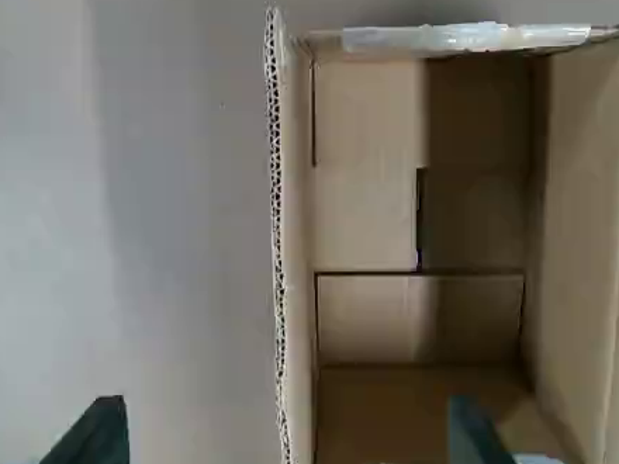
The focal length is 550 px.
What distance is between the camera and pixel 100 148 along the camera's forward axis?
0.578 meters

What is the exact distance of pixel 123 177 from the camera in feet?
1.913

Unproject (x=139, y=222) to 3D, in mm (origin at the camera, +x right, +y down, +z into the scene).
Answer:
(-182, -10, 591)

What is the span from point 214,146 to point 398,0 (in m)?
0.241

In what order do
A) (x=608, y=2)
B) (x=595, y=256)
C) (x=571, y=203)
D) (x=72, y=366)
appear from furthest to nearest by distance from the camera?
1. (x=72, y=366)
2. (x=608, y=2)
3. (x=571, y=203)
4. (x=595, y=256)

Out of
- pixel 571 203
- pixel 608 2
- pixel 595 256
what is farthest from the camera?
pixel 608 2

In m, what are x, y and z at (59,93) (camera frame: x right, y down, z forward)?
(-0.262, -0.146, 0.570)

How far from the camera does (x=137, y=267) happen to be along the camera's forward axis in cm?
60.1

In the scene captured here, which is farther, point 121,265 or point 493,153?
point 121,265

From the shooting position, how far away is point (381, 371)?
0.591 metres

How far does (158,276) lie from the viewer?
1.972 ft

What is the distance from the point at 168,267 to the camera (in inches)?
23.55

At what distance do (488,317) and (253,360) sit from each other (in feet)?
0.851

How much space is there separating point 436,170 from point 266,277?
21.3 centimetres

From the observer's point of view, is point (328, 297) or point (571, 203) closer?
point (571, 203)

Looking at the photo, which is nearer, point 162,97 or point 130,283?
point 162,97

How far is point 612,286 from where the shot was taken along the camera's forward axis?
382mm

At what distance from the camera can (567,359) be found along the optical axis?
1.510 feet

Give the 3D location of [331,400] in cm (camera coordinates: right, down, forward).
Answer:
(2.2, 16.7, 55.1)

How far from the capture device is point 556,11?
0.531 meters

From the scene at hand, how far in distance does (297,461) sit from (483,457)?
0.891 ft

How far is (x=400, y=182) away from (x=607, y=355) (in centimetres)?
25.3

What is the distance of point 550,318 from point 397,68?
283mm
